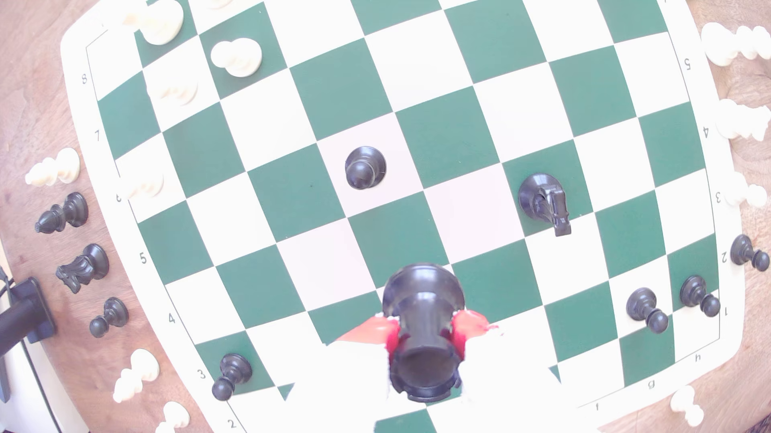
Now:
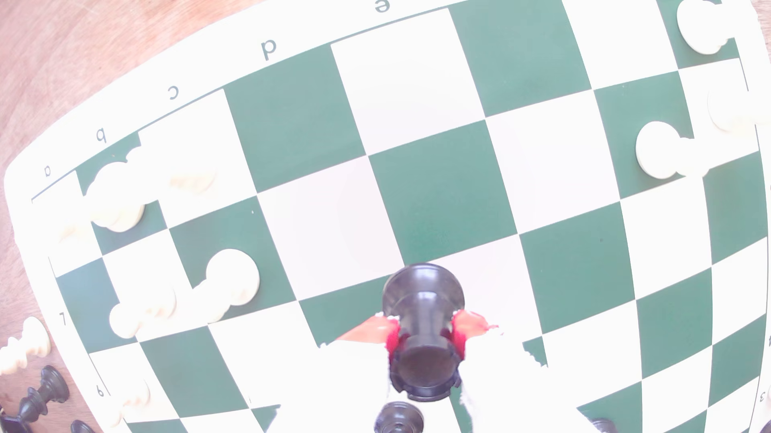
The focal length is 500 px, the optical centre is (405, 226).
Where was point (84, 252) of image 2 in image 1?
[128, 71]
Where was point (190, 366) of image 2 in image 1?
[202, 143]
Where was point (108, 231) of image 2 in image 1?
[152, 49]
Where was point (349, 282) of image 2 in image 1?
[327, 51]
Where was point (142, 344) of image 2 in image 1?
[165, 134]
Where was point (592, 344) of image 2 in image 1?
[520, 99]
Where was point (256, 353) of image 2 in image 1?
[256, 118]
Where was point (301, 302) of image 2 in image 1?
[293, 70]
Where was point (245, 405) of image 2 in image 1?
[243, 172]
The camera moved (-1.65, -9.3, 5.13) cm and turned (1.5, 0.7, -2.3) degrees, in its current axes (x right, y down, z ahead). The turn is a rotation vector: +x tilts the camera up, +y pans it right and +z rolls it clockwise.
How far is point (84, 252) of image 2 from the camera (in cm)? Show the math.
Match in image 1: (128, 71)
Lens distortion: too large to triangulate
Estimated depth ~ 15.8 cm
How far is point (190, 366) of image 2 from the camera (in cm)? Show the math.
Match in image 1: (202, 143)
Lens distortion: too large to triangulate
Estimated depth ~ 16.9 cm
